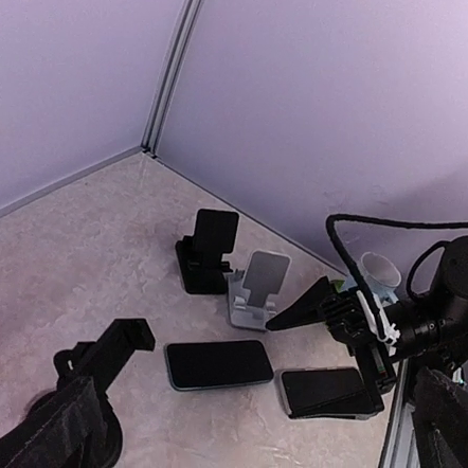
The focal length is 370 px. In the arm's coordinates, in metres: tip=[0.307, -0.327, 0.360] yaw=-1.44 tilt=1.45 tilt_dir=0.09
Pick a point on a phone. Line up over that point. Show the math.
Phone: at (199, 366)
Where the gripper would land: below the picture
Offset right in the picture ≈ 0.046 m
Offset up in the picture ≈ 0.230 m
Picture right, in the arm's axes = (cos(yaw), sin(yaw)) = (cos(-1.44), sin(-1.44)) = (0.130, -0.991)
Picture up, in the arm's axes = (-sin(yaw), cos(yaw)) = (0.991, 0.130)
Move = offset right · picture right + offset up · picture up = 0.046 · (0.130, -0.991) + 0.230 · (0.991, 0.130) = (0.234, -0.016) m
Target = tip + move = (0.307, -0.327) + (0.234, -0.016) = (0.541, -0.343) m
Distance to move = √(0.234² + (-0.016)²) = 0.235 m
Lined up already (within 0.02 m)? 0.235 ≥ 0.02, so no
